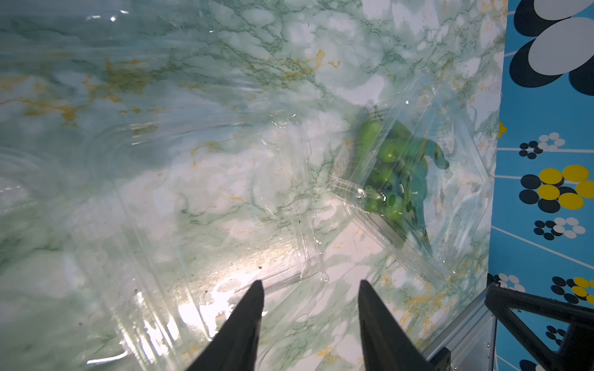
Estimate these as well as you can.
depth at the container near (432, 163) (millimeters): 290
side offset the container near (432, 163) (millimeters): 176 to the right
